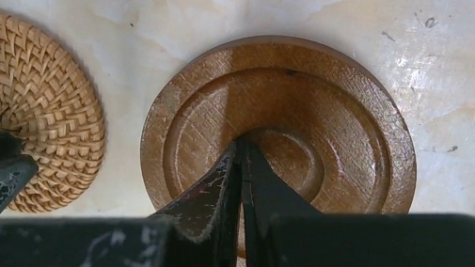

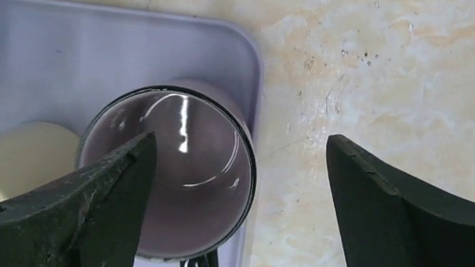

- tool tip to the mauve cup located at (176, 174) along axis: 0.045 m
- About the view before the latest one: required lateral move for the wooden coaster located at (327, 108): right
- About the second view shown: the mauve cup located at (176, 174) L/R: left
